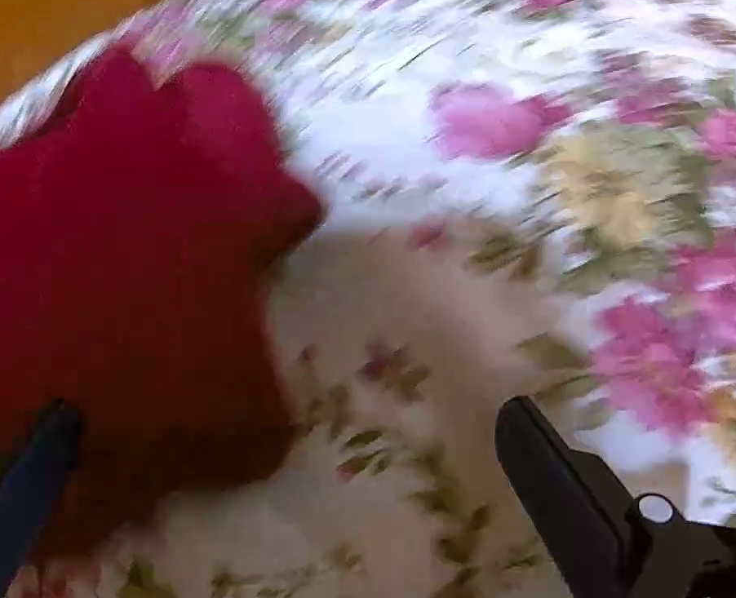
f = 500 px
Which has the larger depth value, pixel column 371, row 164 or pixel column 319, row 343? pixel column 371, row 164
Camera-to-pixel column 590, row 248 range? Measure in meters. Digits only. 0.147
how far away is pixel column 293, row 100 from the camera in this shot
Measure in meters. Digits only. 0.238
When you look at this picture and think about how far things are from the camera, which would you say is nearer, pixel column 365, row 126 or pixel column 559, row 485? pixel column 559, row 485
What is the distance between the camera and pixel column 315, row 555? Measure in meters. Digits only. 0.107
